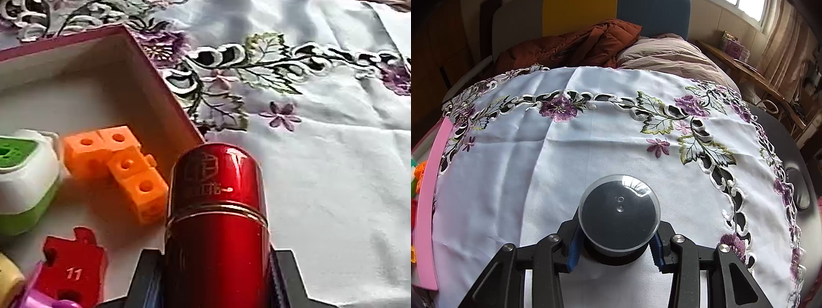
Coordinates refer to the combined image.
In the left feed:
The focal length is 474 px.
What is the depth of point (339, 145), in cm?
32.7
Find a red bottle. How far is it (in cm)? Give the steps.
Pixel: (216, 278)
Endpoints: (163, 287), (270, 285)
Apparent size = √((270 − 163)² + (287 − 285)²) = 107 px
Actual size ≈ 2.5 cm
Distance = focal length × actual size ÷ apparent size = 474 × 2.5 ÷ 107 = 11.1 cm
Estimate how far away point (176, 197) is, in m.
0.121
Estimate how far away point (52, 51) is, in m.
0.325
